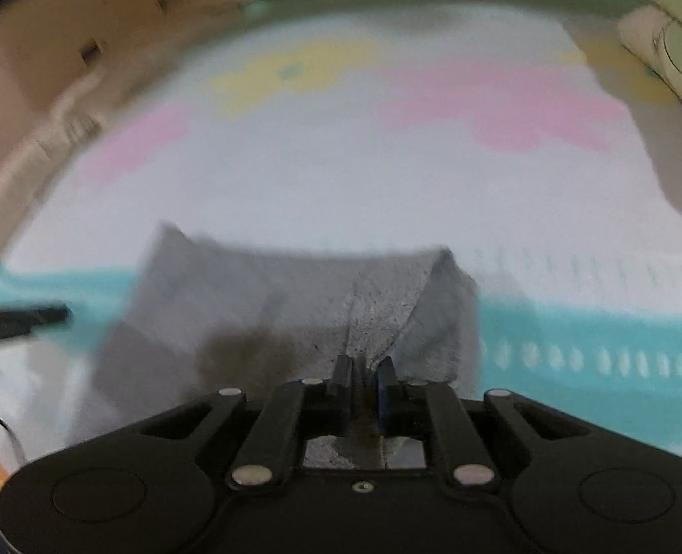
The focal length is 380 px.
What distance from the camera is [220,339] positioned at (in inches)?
10.02

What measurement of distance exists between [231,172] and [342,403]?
39.5cm

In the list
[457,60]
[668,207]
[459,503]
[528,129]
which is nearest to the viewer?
[459,503]

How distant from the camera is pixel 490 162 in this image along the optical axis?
1.083ft

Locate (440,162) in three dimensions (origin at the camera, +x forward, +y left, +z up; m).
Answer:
(0.346, -0.096, 0.112)

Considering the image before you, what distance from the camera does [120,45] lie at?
95.4cm

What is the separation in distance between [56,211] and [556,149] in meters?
0.803

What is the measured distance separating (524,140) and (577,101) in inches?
4.92

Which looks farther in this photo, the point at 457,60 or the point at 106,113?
the point at 106,113

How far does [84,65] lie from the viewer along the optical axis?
906mm

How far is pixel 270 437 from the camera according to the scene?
70 mm

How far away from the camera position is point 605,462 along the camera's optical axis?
0.050 m

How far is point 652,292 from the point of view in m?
0.206

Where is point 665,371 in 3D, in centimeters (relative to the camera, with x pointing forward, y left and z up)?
(17.3, -21.4, -6.1)

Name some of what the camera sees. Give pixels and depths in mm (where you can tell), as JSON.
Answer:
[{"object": "grey pants", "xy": [285, 312]}, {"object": "bed cover", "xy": [311, 190], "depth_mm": 368}]

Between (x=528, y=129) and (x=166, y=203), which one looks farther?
(x=166, y=203)

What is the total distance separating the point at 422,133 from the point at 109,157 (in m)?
0.599

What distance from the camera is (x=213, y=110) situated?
57.4 cm
